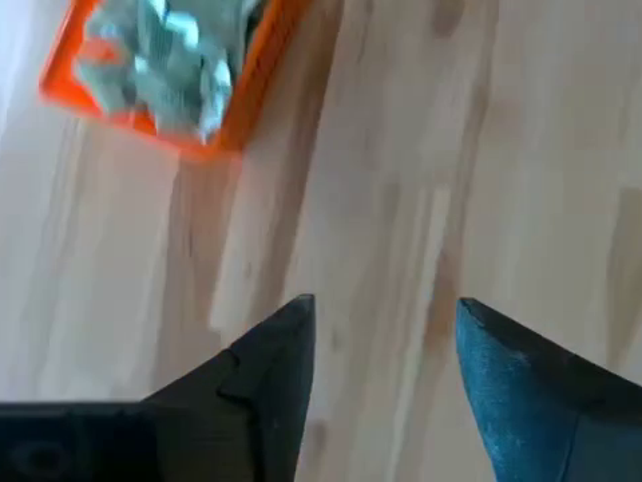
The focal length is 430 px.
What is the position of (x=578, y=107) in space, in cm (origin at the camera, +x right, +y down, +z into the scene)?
(15.2, -7.9, 24.4)

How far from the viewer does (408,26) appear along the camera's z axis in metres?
0.27

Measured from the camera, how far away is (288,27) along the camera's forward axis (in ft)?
0.86

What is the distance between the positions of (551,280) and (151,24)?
26.5 cm

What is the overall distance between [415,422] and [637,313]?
0.14m

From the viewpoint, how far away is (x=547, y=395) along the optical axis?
63 mm

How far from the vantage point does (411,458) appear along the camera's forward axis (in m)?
0.25

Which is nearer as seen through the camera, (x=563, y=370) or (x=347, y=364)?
(x=563, y=370)

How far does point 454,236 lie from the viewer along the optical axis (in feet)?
0.83

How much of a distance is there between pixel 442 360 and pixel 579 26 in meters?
0.22

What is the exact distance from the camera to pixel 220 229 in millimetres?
284

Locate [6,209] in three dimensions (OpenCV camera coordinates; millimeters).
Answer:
(-219, -22, 316)

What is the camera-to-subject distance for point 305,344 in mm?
93

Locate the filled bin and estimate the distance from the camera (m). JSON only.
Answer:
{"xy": [175, 67], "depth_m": 0.239}

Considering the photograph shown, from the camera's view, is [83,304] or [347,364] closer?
[347,364]

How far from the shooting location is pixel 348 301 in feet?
0.87

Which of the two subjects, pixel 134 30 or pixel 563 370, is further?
pixel 134 30
